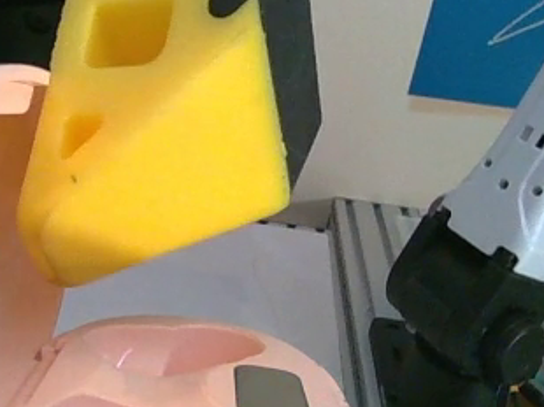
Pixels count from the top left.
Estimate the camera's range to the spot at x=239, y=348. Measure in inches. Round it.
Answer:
4 inches
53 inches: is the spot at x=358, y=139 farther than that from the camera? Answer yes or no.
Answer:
No
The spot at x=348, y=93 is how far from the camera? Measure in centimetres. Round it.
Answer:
71 centimetres
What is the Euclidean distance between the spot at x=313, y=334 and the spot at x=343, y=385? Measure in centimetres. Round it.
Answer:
6 centimetres
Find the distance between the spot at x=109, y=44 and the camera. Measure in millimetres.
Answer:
86 millimetres
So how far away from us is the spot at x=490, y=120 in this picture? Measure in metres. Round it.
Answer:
0.73 metres
